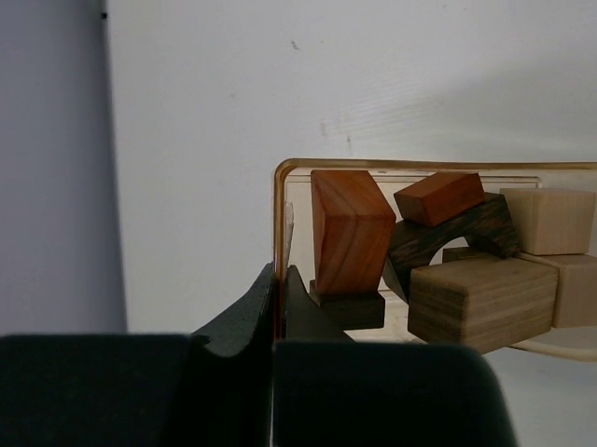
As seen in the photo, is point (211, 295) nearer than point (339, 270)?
No

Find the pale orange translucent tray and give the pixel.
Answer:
(277,196)

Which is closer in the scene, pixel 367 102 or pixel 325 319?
pixel 325 319

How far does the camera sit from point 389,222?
0.128 meters

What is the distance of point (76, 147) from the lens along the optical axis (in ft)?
1.479

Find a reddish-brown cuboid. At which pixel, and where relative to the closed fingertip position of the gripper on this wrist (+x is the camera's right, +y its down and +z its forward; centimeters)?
[350,230], offset (2.5, -1.6, -2.1)

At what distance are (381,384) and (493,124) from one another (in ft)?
0.970

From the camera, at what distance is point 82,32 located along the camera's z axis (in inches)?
18.64

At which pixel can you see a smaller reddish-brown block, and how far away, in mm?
(438, 196), 149 mm

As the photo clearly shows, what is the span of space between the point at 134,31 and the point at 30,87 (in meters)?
0.136

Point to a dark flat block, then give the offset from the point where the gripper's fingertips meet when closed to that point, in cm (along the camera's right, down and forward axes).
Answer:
(350,310), offset (2.5, 1.3, -1.8)

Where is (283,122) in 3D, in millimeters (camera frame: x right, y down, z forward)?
(-14, -100, 354)

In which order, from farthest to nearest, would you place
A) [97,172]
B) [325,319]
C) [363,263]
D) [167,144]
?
[97,172] > [167,144] > [363,263] > [325,319]

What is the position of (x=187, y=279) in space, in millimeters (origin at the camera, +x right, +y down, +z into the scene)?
(-124, 61, 412)

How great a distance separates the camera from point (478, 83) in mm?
279

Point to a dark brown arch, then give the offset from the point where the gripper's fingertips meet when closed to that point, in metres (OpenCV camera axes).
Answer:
(452, 240), offset (0.075, -0.011, 0.011)

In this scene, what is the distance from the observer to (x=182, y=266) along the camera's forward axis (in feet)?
1.362

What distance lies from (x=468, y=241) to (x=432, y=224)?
0.075 feet

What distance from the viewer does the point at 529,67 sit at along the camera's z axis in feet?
0.864

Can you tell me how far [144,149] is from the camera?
0.440 m

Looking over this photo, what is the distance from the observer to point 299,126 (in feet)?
1.137

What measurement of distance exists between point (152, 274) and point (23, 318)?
0.136m
